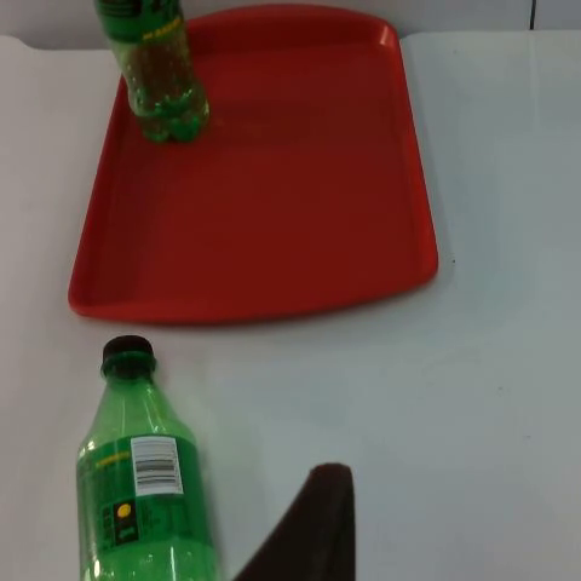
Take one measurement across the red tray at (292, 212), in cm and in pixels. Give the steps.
True size ≈ 25.8 cm
Opposite edges: (96, 177), (416, 148)
Apparent size = √((416 - 96)² + (177 - 148)²) = 321 px
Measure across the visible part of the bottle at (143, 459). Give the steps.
True size ≈ 6.0 cm
Opposite edges: (78, 462), (196, 457)
Apparent size = √((196 - 78)² + (462 - 457)²) = 118 px
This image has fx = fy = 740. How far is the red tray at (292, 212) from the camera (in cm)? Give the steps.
Depth = focal length · true size / apparent size = 740 · 25.8 / 321 = 59.5 cm
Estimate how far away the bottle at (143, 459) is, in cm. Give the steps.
Depth = focal length · true size / apparent size = 740 · 6.0 / 118 = 37.6 cm
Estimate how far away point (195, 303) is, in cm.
51.1
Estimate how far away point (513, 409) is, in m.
0.45
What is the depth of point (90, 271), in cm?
53.4
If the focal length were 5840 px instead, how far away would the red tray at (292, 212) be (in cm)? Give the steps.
Depth = focal length · true size / apparent size = 5840 · 25.8 / 321 = 469.4 cm
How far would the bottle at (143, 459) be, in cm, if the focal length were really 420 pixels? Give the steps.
Depth = focal length · true size / apparent size = 420 · 6.0 / 118 = 21.4 cm
